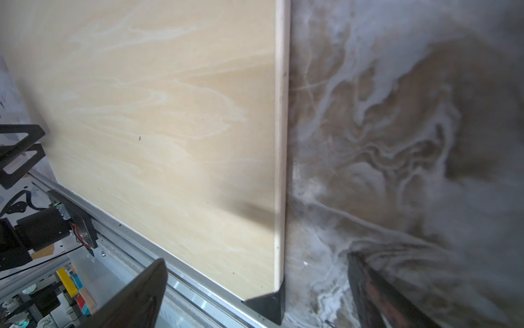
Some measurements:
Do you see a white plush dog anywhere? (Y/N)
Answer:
N
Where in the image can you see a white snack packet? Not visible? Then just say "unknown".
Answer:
unknown
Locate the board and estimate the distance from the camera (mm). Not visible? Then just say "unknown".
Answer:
(x=156, y=114), 129mm
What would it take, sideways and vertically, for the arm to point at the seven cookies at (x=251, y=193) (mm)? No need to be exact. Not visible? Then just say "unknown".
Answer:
unknown
